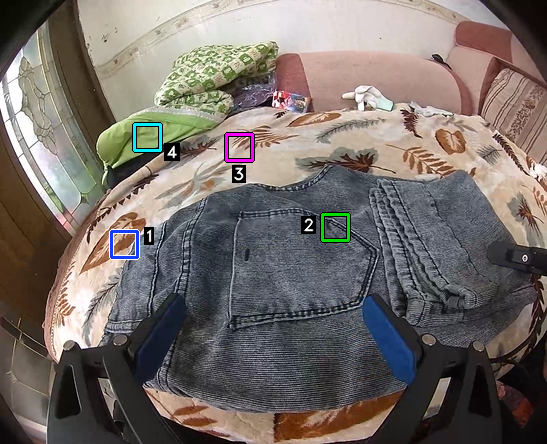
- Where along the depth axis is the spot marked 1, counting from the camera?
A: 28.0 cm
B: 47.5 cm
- A
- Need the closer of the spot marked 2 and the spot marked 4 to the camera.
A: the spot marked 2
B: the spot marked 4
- A
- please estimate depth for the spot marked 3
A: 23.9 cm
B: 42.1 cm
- B
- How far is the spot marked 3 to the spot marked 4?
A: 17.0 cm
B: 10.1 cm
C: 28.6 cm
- C
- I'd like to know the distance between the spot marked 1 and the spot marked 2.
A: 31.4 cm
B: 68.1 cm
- A
